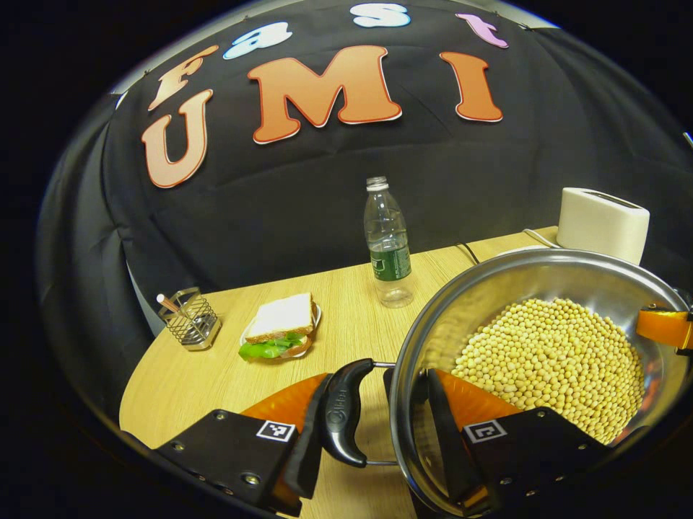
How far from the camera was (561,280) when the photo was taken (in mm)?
149

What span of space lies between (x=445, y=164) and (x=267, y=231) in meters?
0.524

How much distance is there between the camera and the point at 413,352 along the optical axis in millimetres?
113

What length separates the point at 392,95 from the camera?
42.7 centimetres

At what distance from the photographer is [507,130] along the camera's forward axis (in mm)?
436

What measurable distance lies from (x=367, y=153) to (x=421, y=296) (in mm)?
398

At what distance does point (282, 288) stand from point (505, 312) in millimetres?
447

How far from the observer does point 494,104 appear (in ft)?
1.309

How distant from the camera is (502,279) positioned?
158mm

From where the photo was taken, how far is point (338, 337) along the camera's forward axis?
1.072ft

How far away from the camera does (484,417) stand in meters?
0.059

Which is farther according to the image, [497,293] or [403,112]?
[403,112]

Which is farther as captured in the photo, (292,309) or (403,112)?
(403,112)

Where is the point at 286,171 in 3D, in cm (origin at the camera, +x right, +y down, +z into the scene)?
(-16.2, -25.8, 55.3)

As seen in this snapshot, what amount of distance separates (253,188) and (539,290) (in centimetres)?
65.1

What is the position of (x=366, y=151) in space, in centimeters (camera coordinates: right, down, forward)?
(4.0, -29.8, 50.3)
